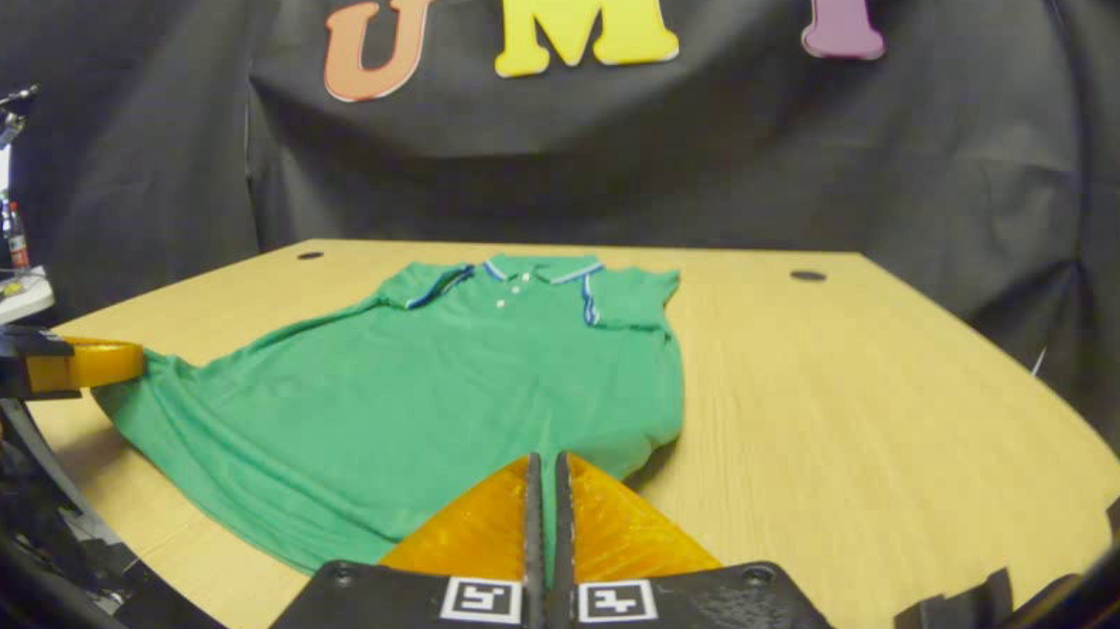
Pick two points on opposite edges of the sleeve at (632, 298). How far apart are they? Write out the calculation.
Physical size ≈ 9.2 cm
Edges: (587, 298), (668, 298)
Size in the image = 668 - 587 = 81 px
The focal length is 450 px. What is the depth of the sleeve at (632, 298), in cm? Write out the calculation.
Depth = focal length · physical size / size in the image = 450 · 9.2 / 81 = 51.1 cm
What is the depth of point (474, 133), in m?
0.831
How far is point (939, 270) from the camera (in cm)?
53.7
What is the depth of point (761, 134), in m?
0.664
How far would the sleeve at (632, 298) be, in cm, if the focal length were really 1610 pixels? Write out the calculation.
Depth = focal length · physical size / size in the image = 1610 · 9.2 / 81 = 182.9 cm
